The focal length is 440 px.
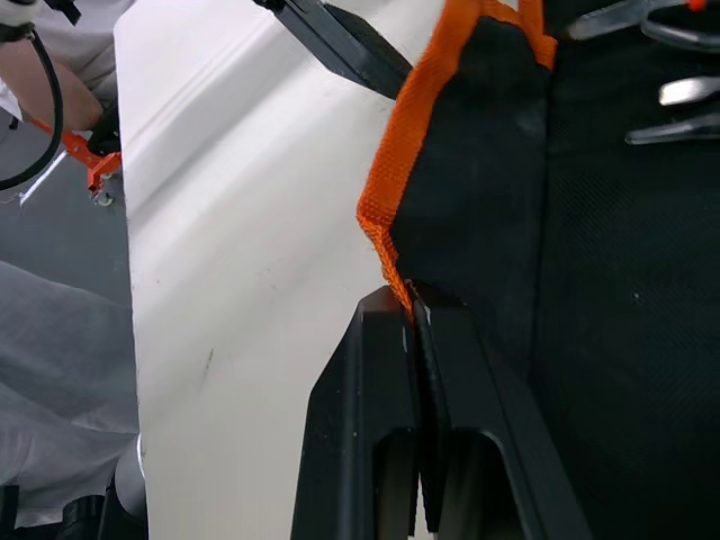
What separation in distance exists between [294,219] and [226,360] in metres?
0.07

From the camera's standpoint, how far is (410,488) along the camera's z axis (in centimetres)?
6.0

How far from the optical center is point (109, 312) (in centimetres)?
77.6

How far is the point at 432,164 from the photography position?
0.374 ft

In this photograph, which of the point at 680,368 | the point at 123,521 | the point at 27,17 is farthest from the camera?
the point at 123,521

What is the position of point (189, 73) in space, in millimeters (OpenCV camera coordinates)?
(-135, -149, 339)

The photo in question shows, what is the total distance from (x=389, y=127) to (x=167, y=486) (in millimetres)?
156

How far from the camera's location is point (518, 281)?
0.395 feet

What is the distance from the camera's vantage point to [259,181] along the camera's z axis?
0.23 meters

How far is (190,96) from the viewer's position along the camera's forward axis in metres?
0.32

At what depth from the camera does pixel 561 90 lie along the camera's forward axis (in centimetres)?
14.3

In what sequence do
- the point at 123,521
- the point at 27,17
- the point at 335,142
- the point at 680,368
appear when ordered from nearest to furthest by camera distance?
the point at 680,368 < the point at 335,142 < the point at 27,17 < the point at 123,521

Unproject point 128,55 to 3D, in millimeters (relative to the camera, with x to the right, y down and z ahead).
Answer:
(-240, -214, 444)

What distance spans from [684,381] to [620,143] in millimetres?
68

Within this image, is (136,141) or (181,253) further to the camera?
(136,141)

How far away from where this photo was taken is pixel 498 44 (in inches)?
5.18

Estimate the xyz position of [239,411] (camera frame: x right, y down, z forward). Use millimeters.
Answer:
(-47, 55, 166)

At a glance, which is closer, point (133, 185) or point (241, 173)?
point (241, 173)

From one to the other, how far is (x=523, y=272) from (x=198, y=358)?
140 millimetres

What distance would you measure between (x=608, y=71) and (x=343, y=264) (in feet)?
0.35

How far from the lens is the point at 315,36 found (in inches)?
5.93

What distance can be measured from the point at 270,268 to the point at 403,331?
0.13 meters

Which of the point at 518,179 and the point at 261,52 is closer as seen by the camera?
the point at 518,179
